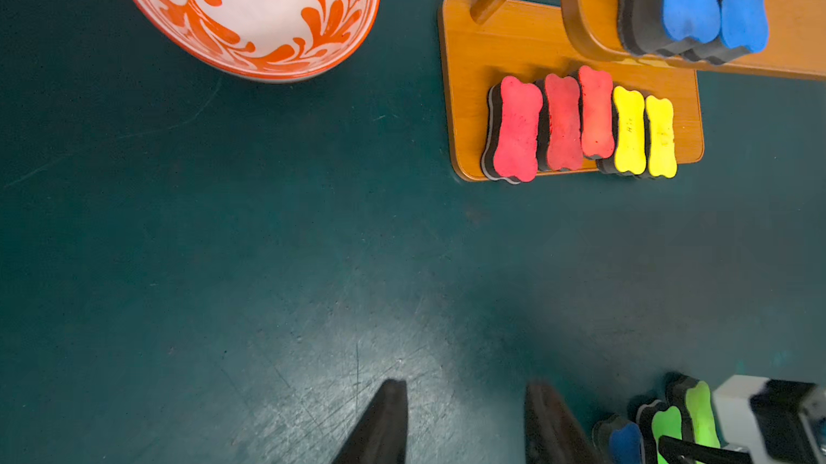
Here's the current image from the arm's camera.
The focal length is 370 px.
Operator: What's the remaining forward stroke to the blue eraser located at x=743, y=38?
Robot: Something like 11.1 cm.
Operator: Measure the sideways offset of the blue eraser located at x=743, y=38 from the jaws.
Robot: Looks like 12.3 cm right.
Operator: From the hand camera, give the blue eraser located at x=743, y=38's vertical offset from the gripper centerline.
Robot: Roughly 7.4 cm up.
